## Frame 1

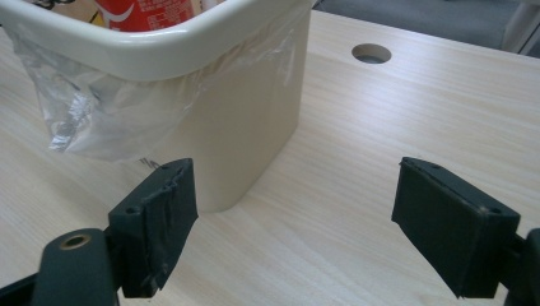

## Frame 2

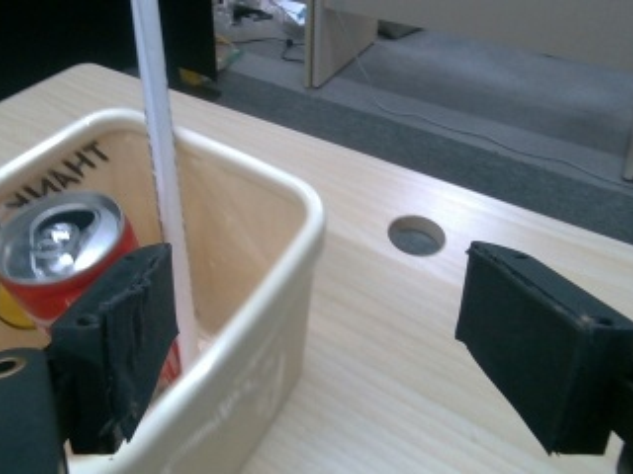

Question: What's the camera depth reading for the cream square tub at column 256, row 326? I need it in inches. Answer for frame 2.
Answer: 6.3in.

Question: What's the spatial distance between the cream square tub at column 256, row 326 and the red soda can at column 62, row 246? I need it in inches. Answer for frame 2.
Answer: 3.5in.

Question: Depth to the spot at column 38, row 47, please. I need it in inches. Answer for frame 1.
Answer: 5.4in.

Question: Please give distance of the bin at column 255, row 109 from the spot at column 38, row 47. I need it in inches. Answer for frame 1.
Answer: 4.6in.

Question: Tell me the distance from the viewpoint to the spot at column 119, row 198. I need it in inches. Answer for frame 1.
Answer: 9.1in.

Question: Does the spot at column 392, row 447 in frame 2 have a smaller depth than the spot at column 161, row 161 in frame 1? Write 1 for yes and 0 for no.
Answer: 0

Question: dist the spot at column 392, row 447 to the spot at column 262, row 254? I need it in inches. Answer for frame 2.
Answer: 5.7in.

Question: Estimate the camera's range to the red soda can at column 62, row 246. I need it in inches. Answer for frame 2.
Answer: 6.7in.

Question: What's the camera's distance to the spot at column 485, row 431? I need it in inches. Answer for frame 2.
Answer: 10.9in.

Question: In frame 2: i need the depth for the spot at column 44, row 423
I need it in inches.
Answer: 1.8in.

